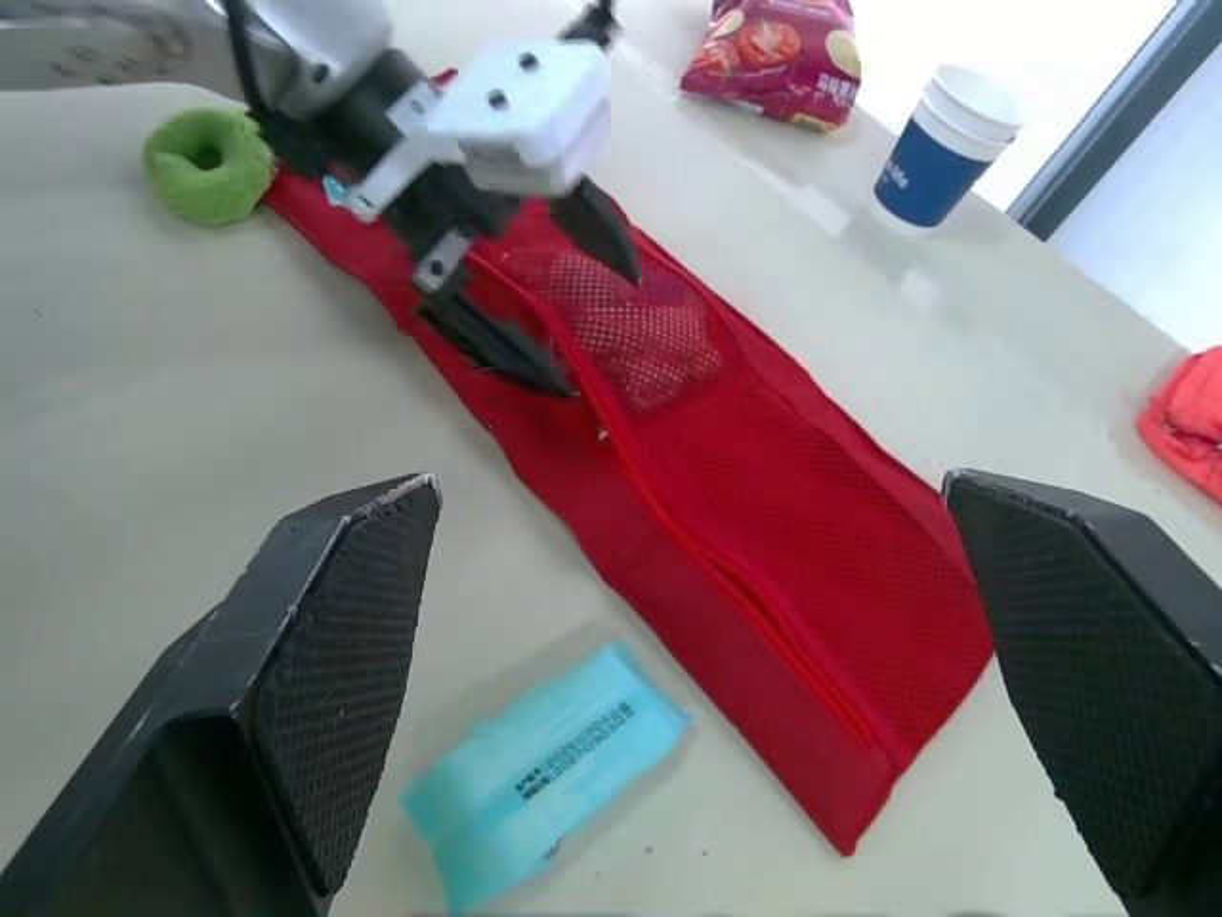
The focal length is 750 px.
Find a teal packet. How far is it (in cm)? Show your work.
Location: (493, 810)
Endpoints: (436, 860), (647, 678)
Span in the image = sqrt((647 - 436)**2 + (860 - 678)**2) = 279 px
True span ~ 9.4 cm
Depth = focal length * true span / span in the image = 750 * 9.4 / 279 = 25.3 cm
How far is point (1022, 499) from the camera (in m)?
0.084
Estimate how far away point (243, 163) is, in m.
0.366
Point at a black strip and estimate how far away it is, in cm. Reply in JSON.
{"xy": [1186, 39], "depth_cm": 68.1}
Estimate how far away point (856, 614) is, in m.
0.326
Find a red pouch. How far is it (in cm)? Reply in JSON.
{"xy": [795, 568], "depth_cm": 33.0}
